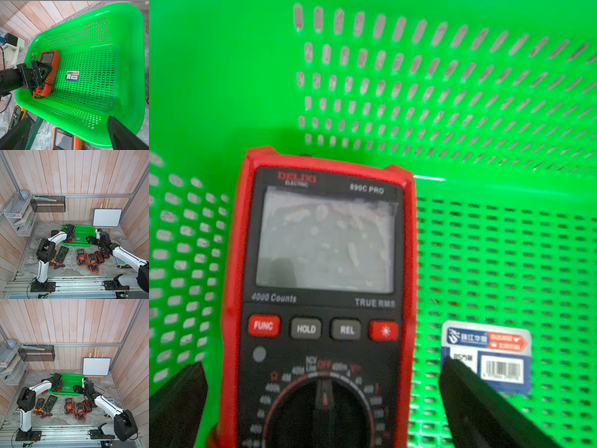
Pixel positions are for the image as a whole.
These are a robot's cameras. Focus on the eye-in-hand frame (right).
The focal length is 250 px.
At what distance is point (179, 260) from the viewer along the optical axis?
9.4 centimetres

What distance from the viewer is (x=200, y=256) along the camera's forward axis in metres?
0.105

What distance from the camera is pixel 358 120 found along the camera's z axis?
128 millimetres

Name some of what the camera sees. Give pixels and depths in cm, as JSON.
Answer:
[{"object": "red multimeter", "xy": [319, 240], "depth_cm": 9.8}, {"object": "barcode sticker", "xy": [486, 361], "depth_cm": 16.2}]

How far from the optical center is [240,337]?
0.083 meters

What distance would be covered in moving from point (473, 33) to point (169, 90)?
10.4 centimetres

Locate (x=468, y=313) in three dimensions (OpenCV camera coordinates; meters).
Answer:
(0.054, 0.050, 0.163)

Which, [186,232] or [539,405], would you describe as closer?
[186,232]

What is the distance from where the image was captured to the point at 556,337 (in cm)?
17.5

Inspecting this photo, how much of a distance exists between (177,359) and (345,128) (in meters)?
0.131

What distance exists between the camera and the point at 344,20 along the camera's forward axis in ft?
0.285

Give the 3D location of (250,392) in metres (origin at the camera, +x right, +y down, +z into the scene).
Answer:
(-0.043, 0.056, 0.080)

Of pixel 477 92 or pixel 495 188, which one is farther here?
pixel 495 188

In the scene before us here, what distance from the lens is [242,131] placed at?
4.24 inches

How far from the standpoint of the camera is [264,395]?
8.2cm

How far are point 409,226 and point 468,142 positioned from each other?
63mm

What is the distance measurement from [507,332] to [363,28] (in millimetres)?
167

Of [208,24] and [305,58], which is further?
[305,58]
